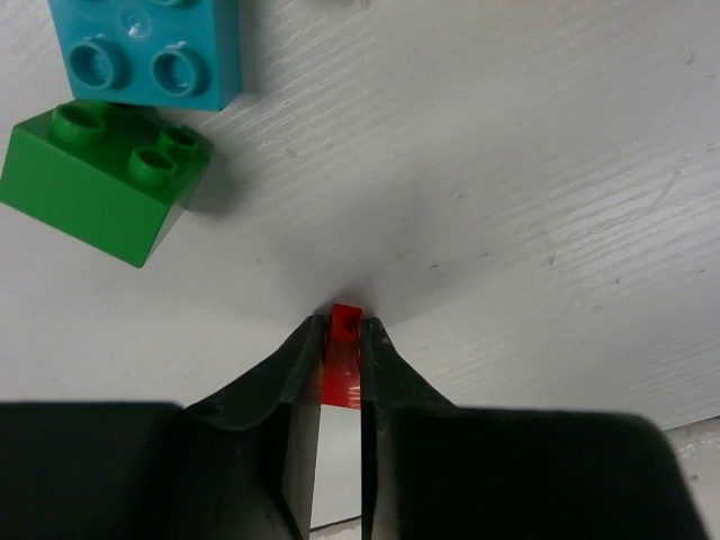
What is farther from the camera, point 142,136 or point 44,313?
point 44,313

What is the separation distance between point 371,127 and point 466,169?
2.8cm

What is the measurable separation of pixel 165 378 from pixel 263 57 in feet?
0.386

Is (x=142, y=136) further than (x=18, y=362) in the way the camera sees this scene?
No

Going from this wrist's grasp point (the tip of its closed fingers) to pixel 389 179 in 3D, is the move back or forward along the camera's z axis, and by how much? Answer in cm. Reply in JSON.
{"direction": "back", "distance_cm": 3.1}

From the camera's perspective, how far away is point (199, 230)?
127 millimetres

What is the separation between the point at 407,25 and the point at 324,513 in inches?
8.32

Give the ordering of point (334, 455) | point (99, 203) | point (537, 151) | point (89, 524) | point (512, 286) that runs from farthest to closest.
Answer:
1. point (334, 455)
2. point (512, 286)
3. point (537, 151)
4. point (99, 203)
5. point (89, 524)

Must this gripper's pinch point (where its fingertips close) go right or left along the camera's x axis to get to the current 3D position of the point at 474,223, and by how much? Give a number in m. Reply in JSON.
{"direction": "right", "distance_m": 0.040}

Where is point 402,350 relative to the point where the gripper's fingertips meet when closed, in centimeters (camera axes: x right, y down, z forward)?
(2.2, 0.9, 0.5)

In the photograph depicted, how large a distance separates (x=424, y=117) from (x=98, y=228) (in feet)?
0.261

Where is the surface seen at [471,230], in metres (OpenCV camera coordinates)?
(0.034, -0.014, 0.127)

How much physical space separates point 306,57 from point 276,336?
88 millimetres

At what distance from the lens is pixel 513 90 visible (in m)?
0.106

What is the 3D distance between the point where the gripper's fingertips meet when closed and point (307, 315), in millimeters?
12

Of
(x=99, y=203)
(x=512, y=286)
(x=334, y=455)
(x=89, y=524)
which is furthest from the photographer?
(x=334, y=455)

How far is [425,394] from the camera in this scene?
0.274 feet

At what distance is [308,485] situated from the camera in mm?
109

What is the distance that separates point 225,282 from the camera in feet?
0.452

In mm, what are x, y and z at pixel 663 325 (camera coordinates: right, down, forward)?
(105, 17, 148)

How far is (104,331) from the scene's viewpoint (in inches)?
5.87

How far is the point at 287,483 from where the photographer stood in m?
0.076

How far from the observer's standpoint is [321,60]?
4.03 inches

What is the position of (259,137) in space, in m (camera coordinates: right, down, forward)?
(-0.025, -0.036, 0.113)

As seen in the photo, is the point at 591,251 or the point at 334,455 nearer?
the point at 591,251

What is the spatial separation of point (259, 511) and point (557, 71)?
0.365ft

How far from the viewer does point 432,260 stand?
13.3 centimetres
